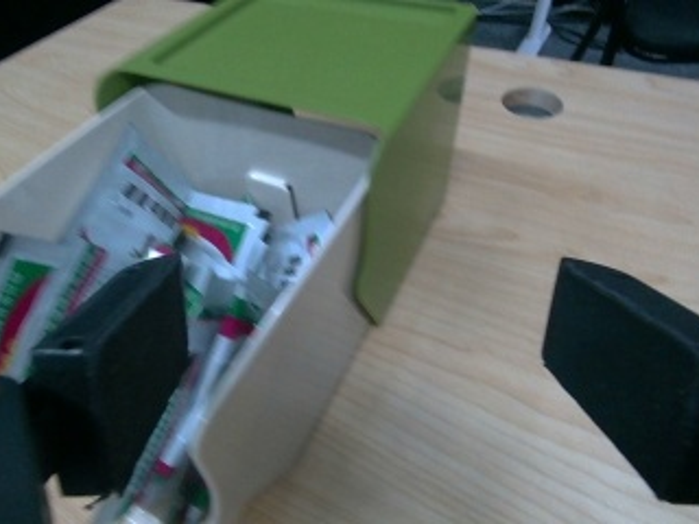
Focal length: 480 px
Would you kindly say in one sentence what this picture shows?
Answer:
A gripper's view of a green and cream container full of small packets on a wooden-looking table.
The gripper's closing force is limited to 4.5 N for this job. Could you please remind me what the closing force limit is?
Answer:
4.5 N
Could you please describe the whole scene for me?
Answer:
An open cream-coloured box with a green cover sits on a light wood-grain tabletop, filled with small packets and other items in white, green and red. Two dark gripper fingers reach in from the left and right edges of the view. A round hole is visible in the tabletop, with part of a dark chair and some floor behind it.
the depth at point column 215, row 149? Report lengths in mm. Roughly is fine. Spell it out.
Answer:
two hundred thirty-six millimetres
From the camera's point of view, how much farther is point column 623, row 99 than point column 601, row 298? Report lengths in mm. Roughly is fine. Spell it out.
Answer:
three hundred thirty millimetres
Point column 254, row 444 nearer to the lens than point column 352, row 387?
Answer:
yes
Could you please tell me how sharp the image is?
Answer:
The image is somewhat blurry, especially around the contents on the left.
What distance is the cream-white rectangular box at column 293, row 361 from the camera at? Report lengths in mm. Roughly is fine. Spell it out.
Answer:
one hundred sixty-eight millimetres
